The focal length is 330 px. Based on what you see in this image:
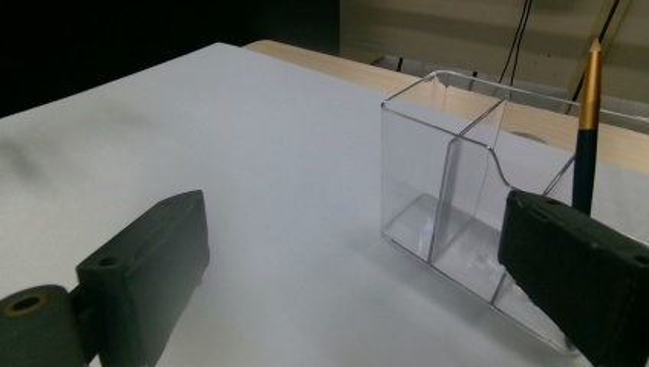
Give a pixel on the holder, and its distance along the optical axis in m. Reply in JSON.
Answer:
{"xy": [452, 199], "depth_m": 0.169}

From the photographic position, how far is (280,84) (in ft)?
1.491

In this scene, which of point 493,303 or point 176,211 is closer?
point 176,211

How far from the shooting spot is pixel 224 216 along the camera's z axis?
26.8 centimetres

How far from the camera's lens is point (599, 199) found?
0.575 feet

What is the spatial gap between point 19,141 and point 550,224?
0.532m

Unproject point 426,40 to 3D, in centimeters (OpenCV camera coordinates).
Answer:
(46.5, -64.7, 150.4)

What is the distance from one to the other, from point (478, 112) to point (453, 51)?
4.708 feet

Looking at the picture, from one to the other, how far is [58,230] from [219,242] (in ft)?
0.472

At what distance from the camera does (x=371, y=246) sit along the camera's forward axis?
0.230 m

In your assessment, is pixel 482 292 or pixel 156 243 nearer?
pixel 156 243

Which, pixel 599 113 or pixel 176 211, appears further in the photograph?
pixel 599 113

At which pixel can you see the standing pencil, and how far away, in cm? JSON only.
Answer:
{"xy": [588, 130], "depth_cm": 15.0}

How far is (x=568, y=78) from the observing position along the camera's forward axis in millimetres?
1202

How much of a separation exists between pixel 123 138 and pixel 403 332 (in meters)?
0.364

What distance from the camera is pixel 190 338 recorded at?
19.1 cm

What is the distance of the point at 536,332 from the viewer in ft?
0.565

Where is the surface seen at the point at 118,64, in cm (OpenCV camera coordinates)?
(-54.5, -31.3, 87.6)

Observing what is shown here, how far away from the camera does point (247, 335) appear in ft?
0.622
